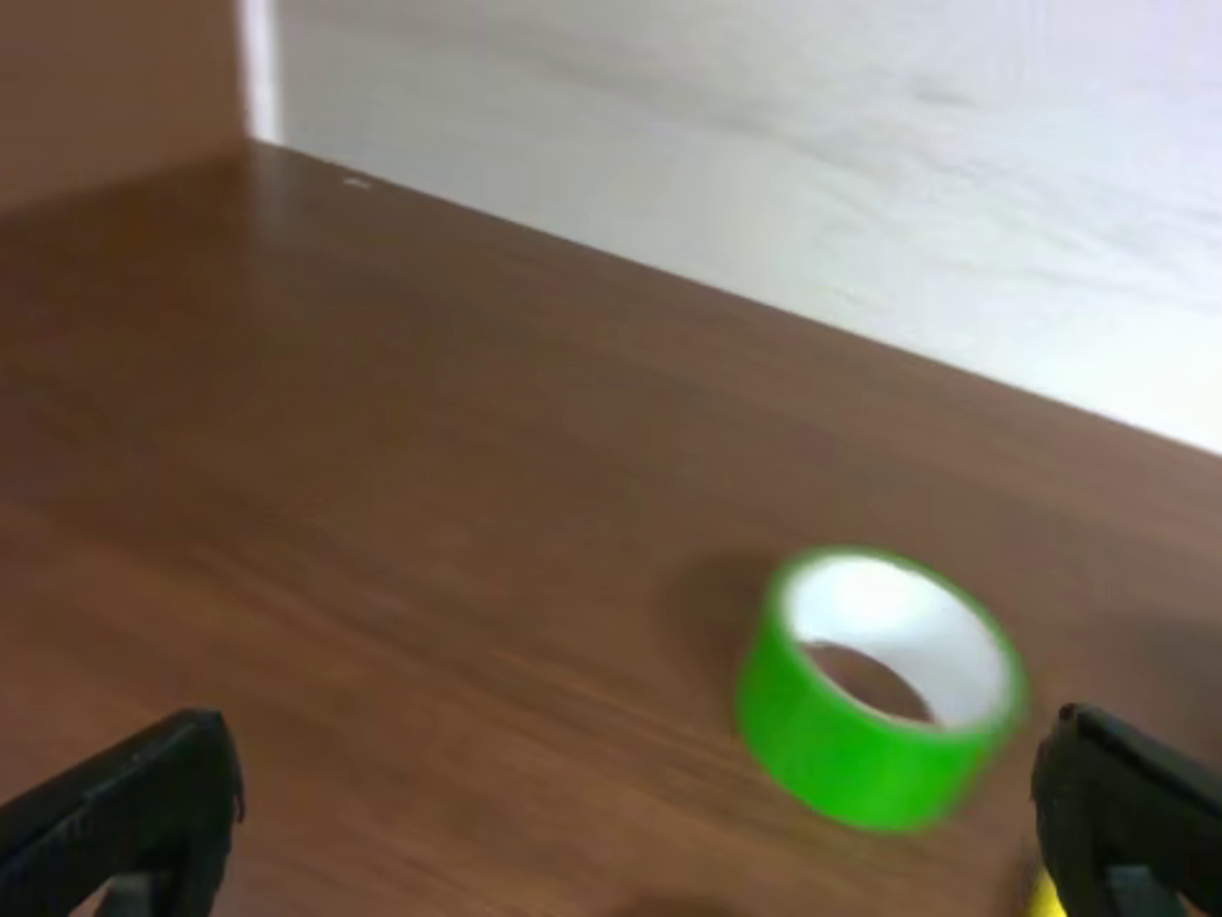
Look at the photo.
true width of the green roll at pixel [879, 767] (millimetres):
86
